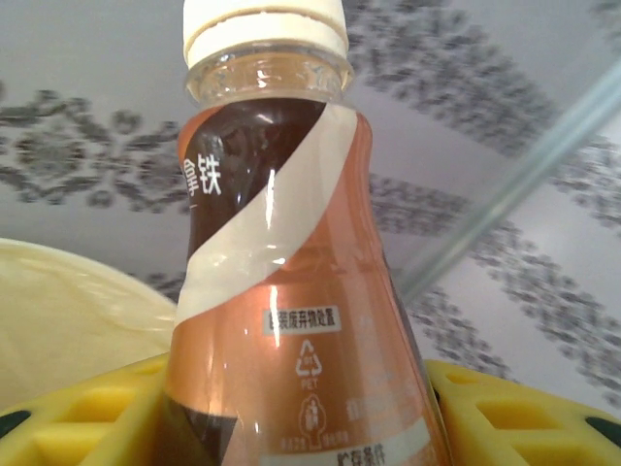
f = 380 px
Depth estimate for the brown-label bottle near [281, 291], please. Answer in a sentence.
That's 6.3 cm.
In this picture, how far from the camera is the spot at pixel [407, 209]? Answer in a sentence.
The camera is 42.6 cm from the spot at pixel [407, 209].
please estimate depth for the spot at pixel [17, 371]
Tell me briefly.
23.6 cm from the camera.
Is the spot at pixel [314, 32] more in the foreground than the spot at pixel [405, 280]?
yes
